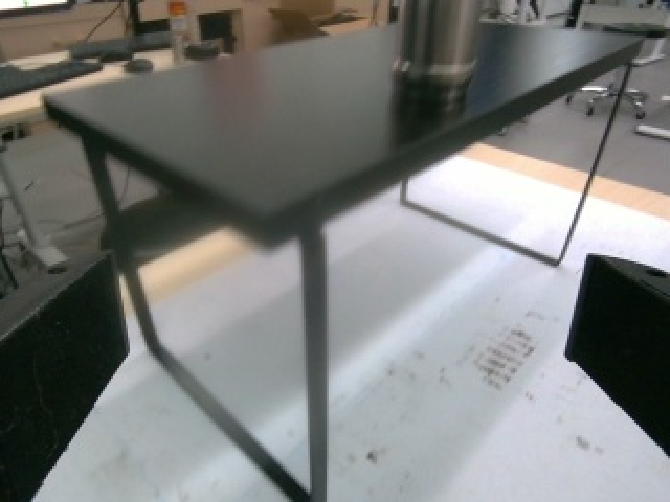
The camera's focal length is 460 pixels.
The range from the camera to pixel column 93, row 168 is 11 inches.
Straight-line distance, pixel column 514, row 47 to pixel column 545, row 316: 9 inches.
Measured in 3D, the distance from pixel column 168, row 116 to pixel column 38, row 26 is 91 inches.
